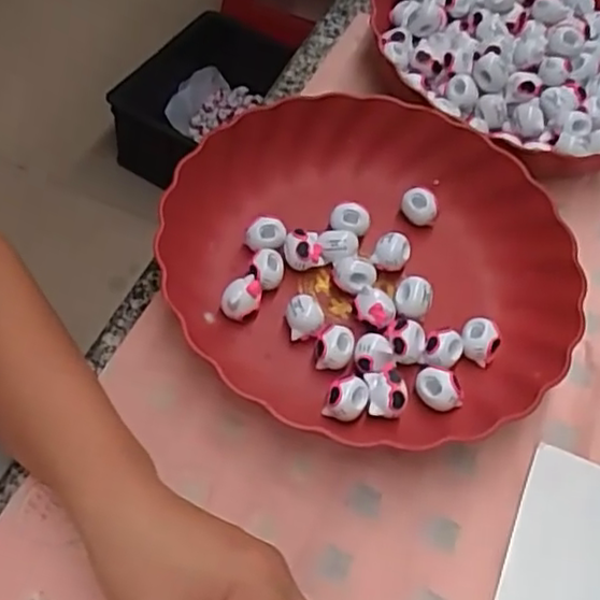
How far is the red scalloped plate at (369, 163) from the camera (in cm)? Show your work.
Edges: (161, 282), (587, 282)
True size ≈ 26.6 cm
Apparent size = 587 - 161 = 426 px
Focal length ≈ 680 px
Depth = focal length × true size / apparent size = 680 × 26.6 / 426 = 42.5 cm
